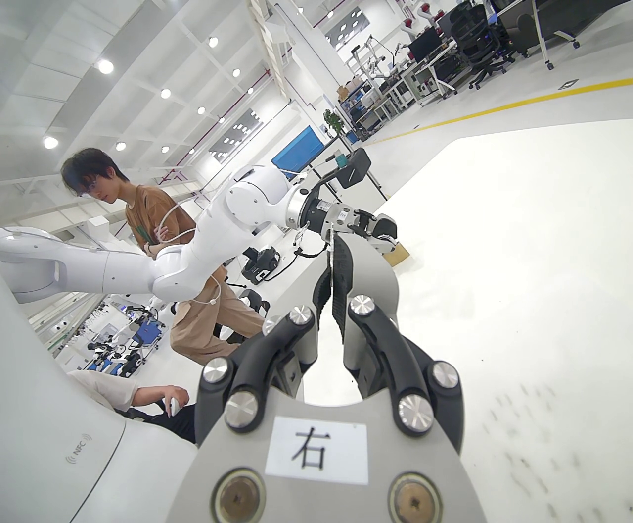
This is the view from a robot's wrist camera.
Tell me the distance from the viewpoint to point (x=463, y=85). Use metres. 4.023
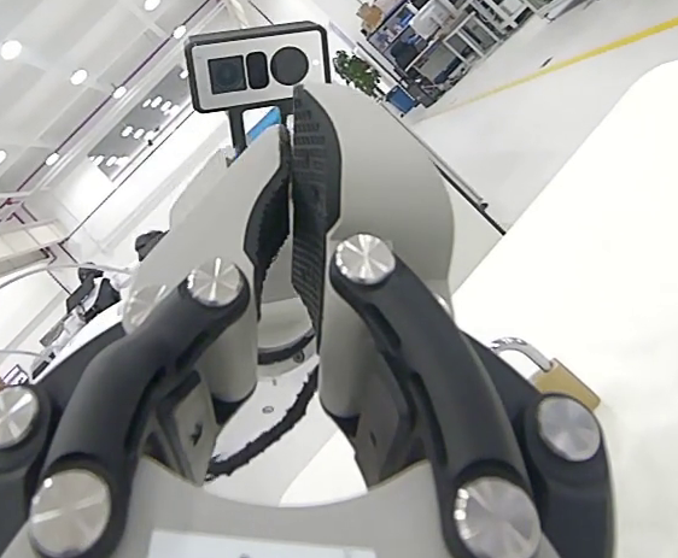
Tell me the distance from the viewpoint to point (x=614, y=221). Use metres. 0.491
